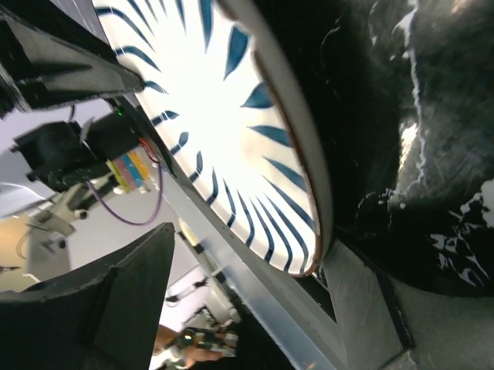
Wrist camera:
Question: Which direction and how far sideways to align the fingertips with the pale plate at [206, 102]? I need it in cm. Just the number. Use signs: + is left.
Answer: 2.3

